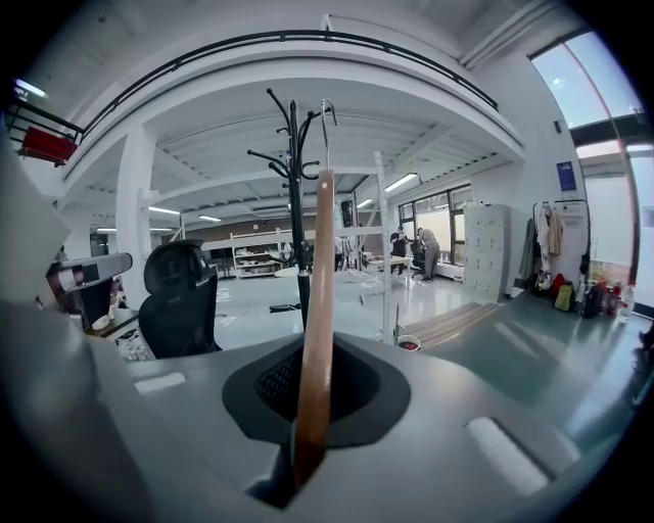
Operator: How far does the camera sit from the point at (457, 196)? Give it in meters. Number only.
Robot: 3.14
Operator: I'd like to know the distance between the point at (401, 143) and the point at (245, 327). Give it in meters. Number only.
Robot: 3.33
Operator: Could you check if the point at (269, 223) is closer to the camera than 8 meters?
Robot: yep
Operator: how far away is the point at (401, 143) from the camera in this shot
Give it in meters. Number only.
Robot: 2.05
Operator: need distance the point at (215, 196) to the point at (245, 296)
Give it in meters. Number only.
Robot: 0.88
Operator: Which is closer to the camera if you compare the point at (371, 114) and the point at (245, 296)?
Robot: point at (245, 296)
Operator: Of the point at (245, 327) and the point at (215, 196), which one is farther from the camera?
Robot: point at (245, 327)
